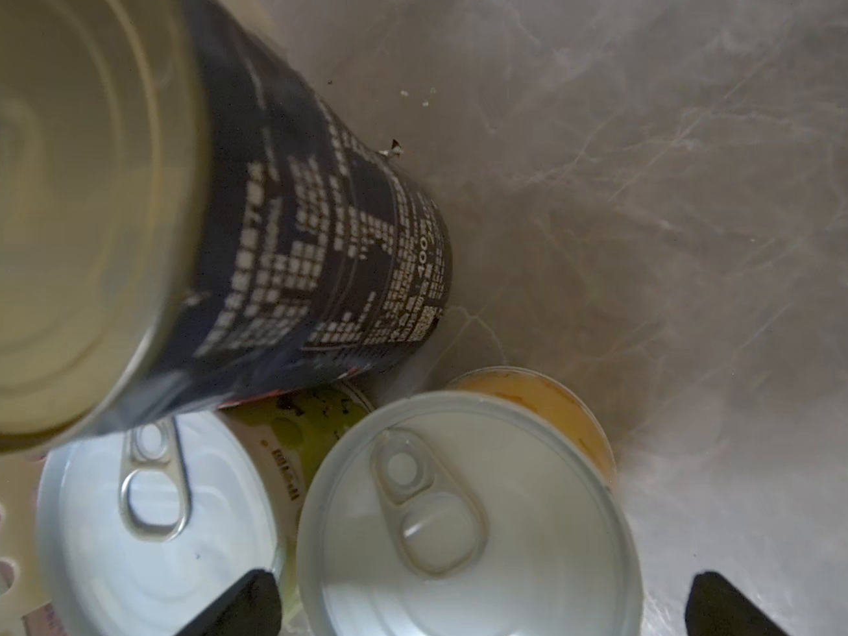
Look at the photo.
relative position of the dark can wrt fingertips in gripper coords
I need it in millimeters. -> 43 left, then 75 up, then 9 back
